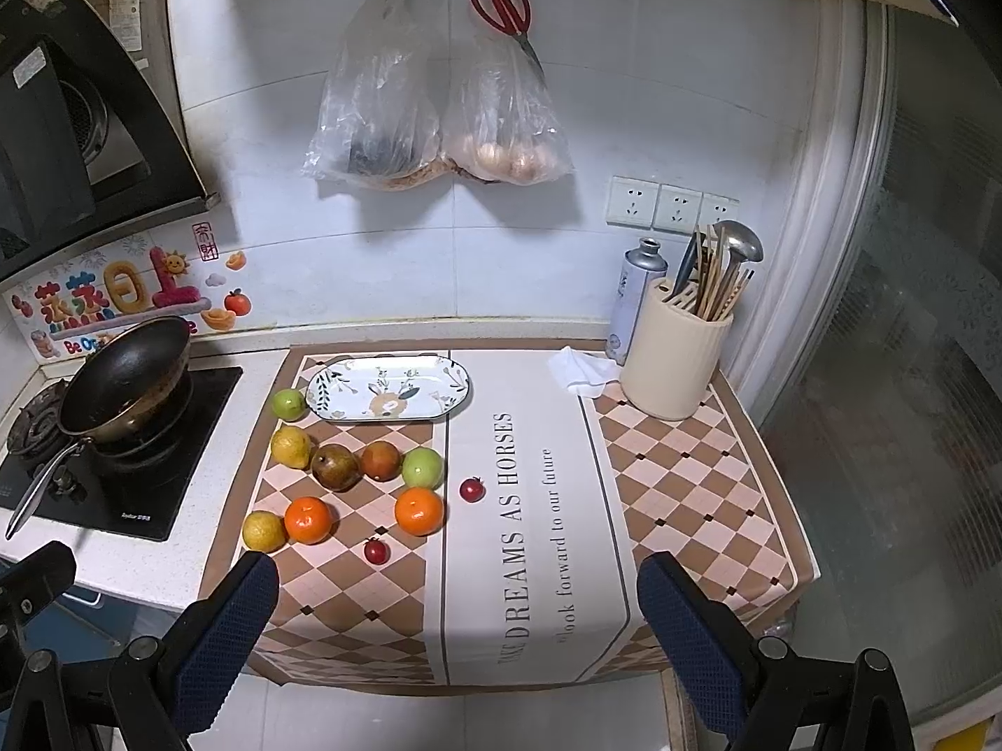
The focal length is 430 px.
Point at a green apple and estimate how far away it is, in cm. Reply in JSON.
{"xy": [423, 468], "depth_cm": 57.6}
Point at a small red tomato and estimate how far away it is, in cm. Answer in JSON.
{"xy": [376, 550], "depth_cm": 51.4}
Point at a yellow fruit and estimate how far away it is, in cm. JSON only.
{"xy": [264, 531], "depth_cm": 51.0}
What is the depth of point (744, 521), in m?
0.54
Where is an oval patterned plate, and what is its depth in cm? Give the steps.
Position in the image: (357, 389)
Edges: (305, 391), (468, 386)
Size in pixels = √((468 − 305)² + (391 − 386)²) = 163 px
Physical size ≈ 28.1 cm
Depth = focal length × physical size / size in pixels = 430 × 28.1 / 163 = 74.1 cm
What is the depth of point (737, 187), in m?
0.57
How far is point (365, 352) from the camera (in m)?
0.82
